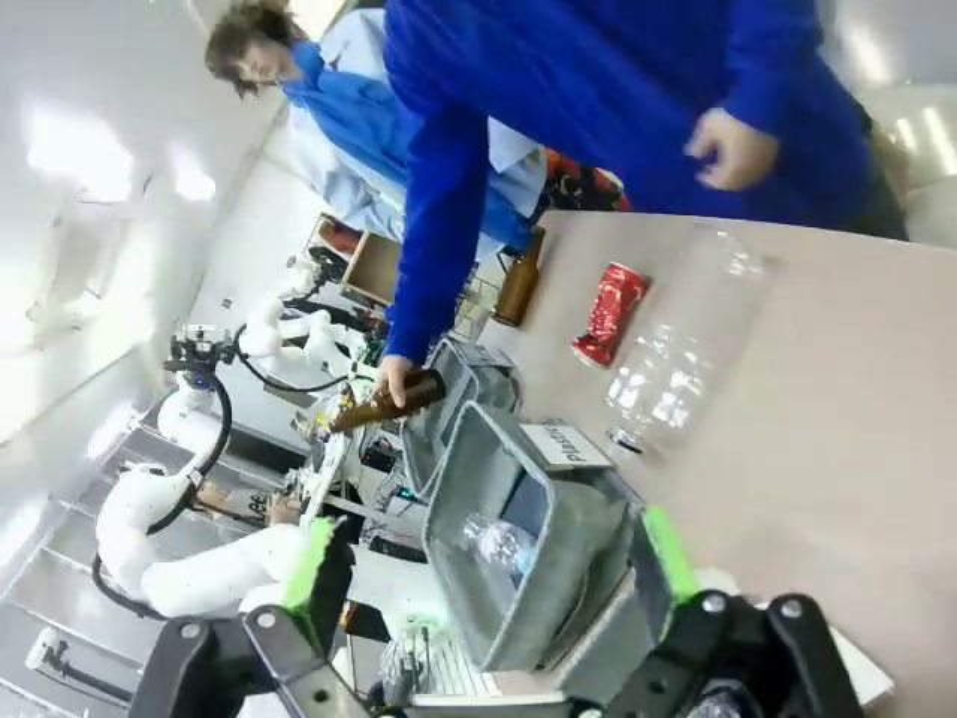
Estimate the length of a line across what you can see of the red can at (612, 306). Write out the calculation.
Physical size ≈ 11.7 cm
Edge pixels: (587, 359), (630, 272)
Size in pixels = √((630 − 587)² + (359 − 272)²) = 97 px
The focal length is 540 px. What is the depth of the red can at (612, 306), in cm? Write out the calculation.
Depth = focal length × physical size / size in pixels = 540 × 11.7 / 97 = 65.1 cm
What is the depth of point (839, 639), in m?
0.26
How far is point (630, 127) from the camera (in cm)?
60.9
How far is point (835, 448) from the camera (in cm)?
32.9
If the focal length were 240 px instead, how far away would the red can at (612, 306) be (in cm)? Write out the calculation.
Depth = focal length × physical size / size in pixels = 240 × 11.7 / 97 = 28.9 cm
